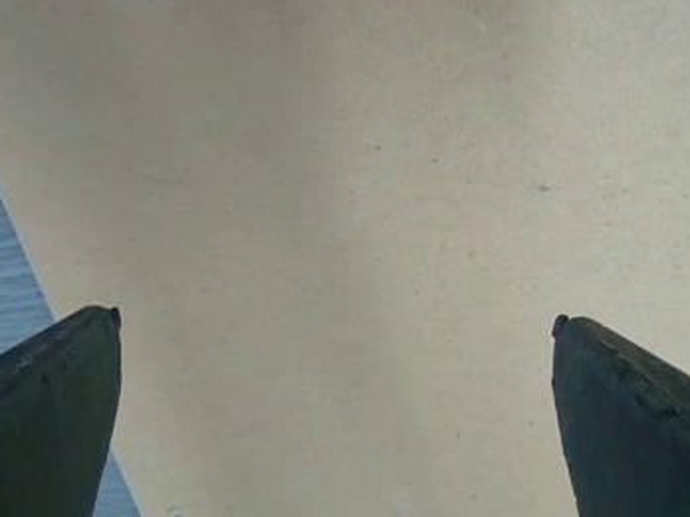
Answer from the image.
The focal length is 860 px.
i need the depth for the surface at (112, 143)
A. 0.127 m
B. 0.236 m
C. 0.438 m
B.

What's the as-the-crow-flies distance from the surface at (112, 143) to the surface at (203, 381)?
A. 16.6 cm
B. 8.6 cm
B.

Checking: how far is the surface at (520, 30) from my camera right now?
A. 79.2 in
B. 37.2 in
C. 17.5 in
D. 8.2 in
D.

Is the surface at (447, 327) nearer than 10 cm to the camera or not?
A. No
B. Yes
A.

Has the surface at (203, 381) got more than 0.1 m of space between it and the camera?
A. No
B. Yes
B.

